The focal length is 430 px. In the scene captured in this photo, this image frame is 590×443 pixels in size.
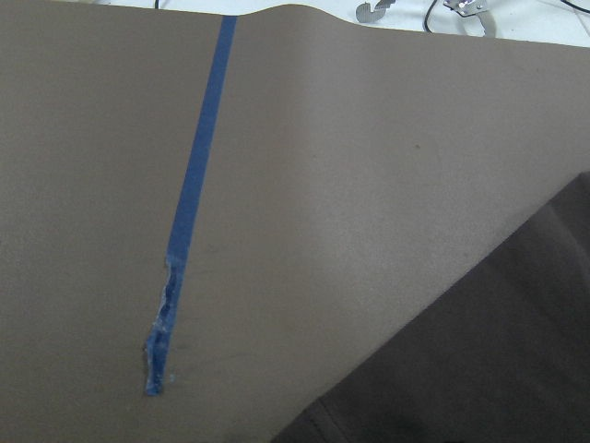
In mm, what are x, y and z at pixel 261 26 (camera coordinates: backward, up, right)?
(-300, 138, -24)

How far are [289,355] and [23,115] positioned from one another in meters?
0.199

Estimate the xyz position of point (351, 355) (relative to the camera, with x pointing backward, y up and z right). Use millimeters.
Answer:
(-176, -54, 23)

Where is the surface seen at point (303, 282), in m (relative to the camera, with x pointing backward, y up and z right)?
(-0.193, -0.026, 0.004)

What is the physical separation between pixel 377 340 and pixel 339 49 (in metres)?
0.202

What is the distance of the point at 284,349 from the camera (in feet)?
0.575

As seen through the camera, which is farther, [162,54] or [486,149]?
[162,54]

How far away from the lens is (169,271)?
191 millimetres

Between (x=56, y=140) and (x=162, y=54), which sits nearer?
(x=56, y=140)

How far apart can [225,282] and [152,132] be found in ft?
0.336

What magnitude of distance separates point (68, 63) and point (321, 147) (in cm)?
16.8

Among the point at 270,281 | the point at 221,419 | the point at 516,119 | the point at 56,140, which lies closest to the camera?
the point at 221,419

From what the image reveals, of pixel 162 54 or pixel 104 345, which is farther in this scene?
pixel 162 54

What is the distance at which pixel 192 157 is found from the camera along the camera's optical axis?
229mm

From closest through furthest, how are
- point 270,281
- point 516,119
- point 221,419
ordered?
point 221,419, point 270,281, point 516,119

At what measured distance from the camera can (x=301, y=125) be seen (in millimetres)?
248

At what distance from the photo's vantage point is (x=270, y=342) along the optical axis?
176 mm

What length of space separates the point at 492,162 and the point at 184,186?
17.0cm

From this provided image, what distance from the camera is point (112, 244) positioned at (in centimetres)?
19.7

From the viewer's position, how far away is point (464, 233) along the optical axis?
0.702 ft

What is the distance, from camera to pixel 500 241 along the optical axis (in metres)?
0.213

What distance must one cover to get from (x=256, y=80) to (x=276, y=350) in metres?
0.170

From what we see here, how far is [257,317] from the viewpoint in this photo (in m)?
0.182
